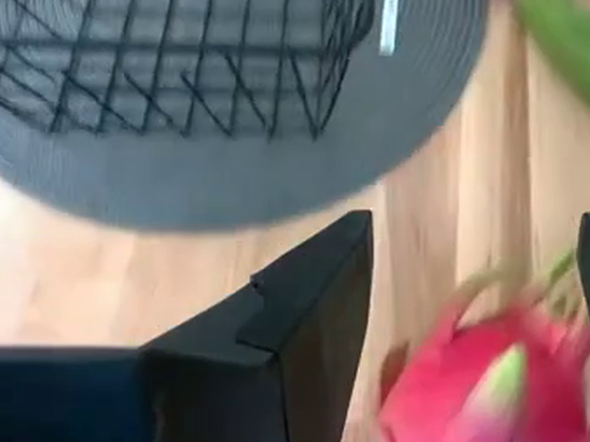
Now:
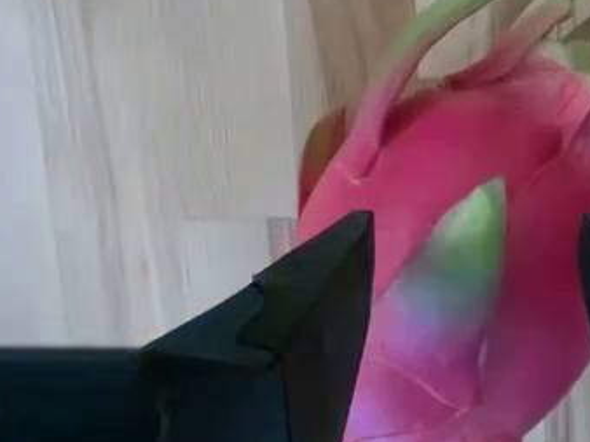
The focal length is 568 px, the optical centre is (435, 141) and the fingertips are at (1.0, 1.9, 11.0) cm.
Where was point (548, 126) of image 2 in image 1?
[542, 343]
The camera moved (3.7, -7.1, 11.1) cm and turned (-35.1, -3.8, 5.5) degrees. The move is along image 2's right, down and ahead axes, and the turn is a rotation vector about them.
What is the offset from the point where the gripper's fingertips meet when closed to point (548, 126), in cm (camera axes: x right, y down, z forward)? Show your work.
In image 1: (542, 343)
Lens distortion: small
Without the rotation = (542, 343) rotated by (35.1, 3.8, -5.5) degrees = (582, -29)
Parallax in y = -29 − 126 = -155 px
Pixels from centre = -29 − 141 = -170 px
Depth = (focal length × move down − pixels from centre × move ahead) ÷ parallax = (568 × (-7.1) − (-170) × 11.1) ÷ (-155) = (-4032.8 − (-1887)) ÷ (-155) = -2145.8 ÷ (-155) = 13.8 cm
Right of the camera = (x − centre x) × depth ÷ focal length = (548 − 435) × 13.8 ÷ 568 = 2.7 cm
Down from the camera = (y − centre y) × depth ÷ focal length = (126 − 141) × 13.8 ÷ 568 = -0.4 cm
From the fingertips = (right, down, depth) − fingertips = (2.7, -0.4, 13.8) − (1.0, 1.9, 11.0) = (1.7, -2.3, 2.8) cm
Between the fingers? no
